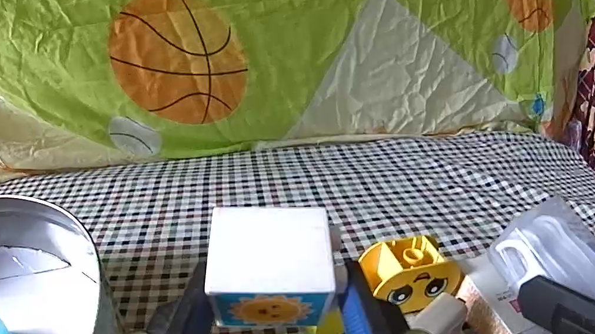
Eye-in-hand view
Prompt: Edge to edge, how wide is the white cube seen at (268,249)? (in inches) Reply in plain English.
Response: From the image, the width of the white cube seen at (268,249) is estimated at 1.5 in.

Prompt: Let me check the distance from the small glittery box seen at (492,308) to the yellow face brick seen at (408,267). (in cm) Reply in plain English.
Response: As the crow flies, the small glittery box seen at (492,308) to the yellow face brick seen at (408,267) is 6.1 cm.

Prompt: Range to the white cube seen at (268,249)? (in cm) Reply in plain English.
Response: From where the picture was taken, the white cube seen at (268,249) is about 10.8 cm away.

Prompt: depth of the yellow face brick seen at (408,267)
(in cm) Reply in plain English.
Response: From the lens, the yellow face brick seen at (408,267) is about 20.4 cm away.

